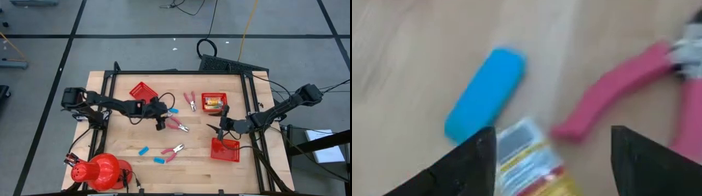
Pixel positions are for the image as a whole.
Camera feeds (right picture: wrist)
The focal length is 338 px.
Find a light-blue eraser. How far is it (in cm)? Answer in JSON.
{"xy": [486, 91], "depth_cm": 17.5}
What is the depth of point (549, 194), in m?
0.142
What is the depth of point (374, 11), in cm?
21.7
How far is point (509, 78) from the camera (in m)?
0.176
